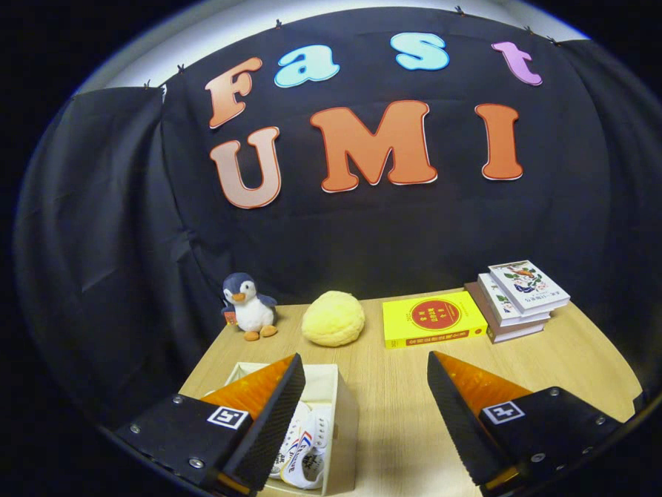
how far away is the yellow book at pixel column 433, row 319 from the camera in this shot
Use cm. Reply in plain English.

Roughly 54.9 cm.

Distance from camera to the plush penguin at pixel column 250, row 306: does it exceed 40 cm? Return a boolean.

true

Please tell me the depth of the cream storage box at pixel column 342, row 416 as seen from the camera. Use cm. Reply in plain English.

26.3 cm or so.

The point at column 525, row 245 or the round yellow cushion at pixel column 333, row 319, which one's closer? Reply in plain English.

It looks like the round yellow cushion at pixel column 333, row 319 is nearer.

